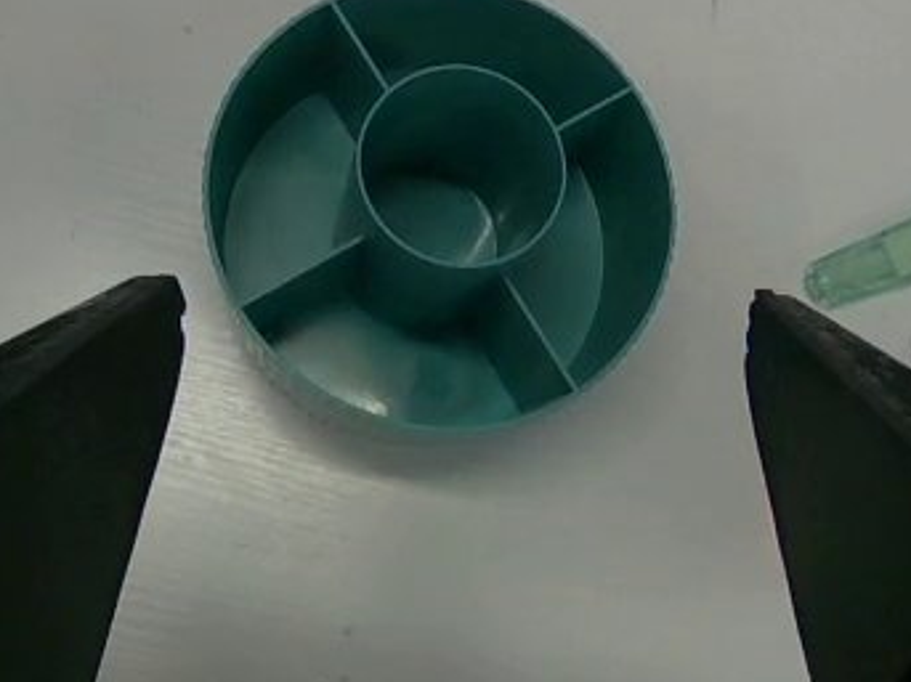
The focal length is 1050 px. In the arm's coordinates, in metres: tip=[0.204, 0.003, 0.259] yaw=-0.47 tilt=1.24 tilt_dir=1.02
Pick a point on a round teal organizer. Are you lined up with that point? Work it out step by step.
Round teal organizer: at (442, 210)
Where the gripper would land if lowered vertically: (332, 469)
Gap right in the image ≈ 0.035 m
Gap up in the image ≈ 0.097 m
Image right, in the arm's axes = (cos(yaw), sin(yaw)) = (cos(-0.47), sin(-0.47)) = (0.892, -0.453)
Image up, in the arm's axes = (-sin(yaw), cos(yaw)) = (0.453, 0.892)
Move = gap right × image right + gap up × image up = 0.035 × (0.892, -0.453) + 0.097 × (0.453, 0.892) = (0.075, 0.071) m
Target = tip + move = (0.204, 0.003) + (0.075, 0.071) = (0.279, 0.074) m
Length of the move = √(0.075² + 0.071²) = 0.103 m
Lined up (within 0.02 m)? 0.103 ≥ 0.02, so no
